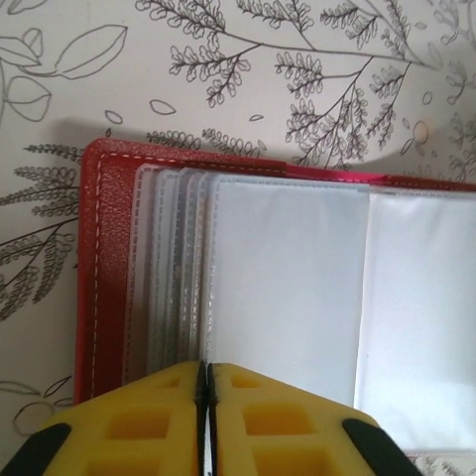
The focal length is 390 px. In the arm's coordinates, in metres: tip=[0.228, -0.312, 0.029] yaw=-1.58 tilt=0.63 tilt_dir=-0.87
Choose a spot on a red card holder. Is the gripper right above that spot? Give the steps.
Red card holder: at (112, 161)
Going straight down, the gripper lands at: (179, 360)
Gap right in the picture ≈ -0.020 m
Gap up in the picture ≈ 0.052 m
Picture right, in the arm's axes = (cos(yaw), sin(yaw)) = (cos(-1.58), sin(-1.58)) = (-0.009, -1.000)
Picture up, in the arm's axes = (-sin(yaw), cos(yaw)) = (1.000, -0.009)
Move = gap right · picture right + gap up · picture up = -0.020 · (-0.009, -1.000) + 0.052 · (1.000, -0.009) = (0.052, 0.020) m
New position = tip + move = (0.228, -0.312) + (0.052, 0.020) = (0.280, -0.292) m
Length of the move = √(0.052² + 0.020²) = 0.056 m
Lined up (within 0.02 m)? 0.056 ≥ 0.02, so no
